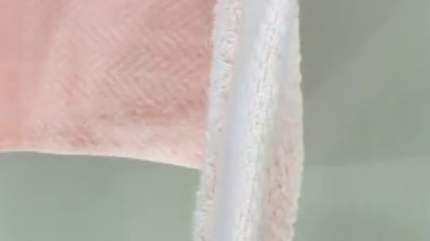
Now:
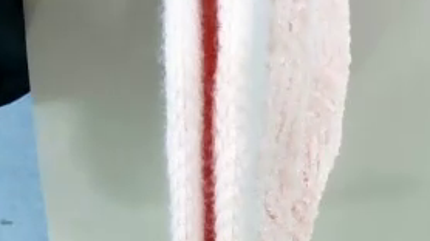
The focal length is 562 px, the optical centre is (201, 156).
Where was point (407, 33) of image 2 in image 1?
[354, 51]
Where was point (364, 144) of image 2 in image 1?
[305, 162]
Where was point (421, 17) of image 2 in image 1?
[369, 36]
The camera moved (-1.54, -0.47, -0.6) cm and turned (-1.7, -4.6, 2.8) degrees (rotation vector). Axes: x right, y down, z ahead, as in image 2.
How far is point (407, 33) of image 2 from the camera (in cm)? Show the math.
Same point in image 1: (354, 51)
Lens distortion: too large to triangulate
Estimated depth ≈ 47.6 cm
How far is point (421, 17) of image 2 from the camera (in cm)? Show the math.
Same point in image 1: (369, 36)
Lens distortion: too large to triangulate
Estimated depth ≈ 46.9 cm
